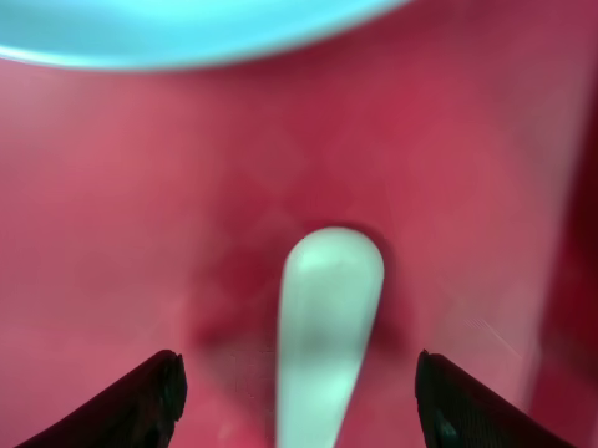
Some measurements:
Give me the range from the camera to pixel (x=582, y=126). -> 83 millimeters
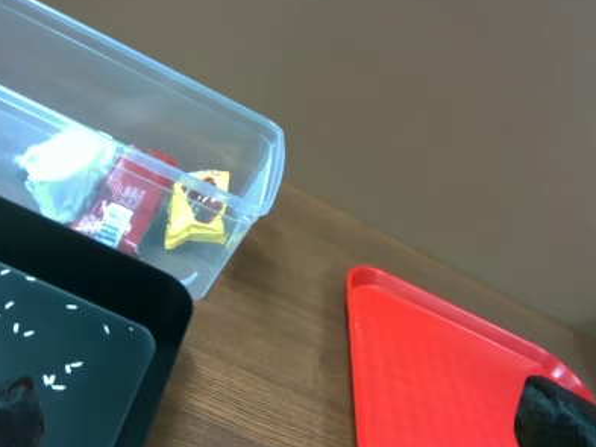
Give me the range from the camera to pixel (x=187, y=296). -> 299 millimeters
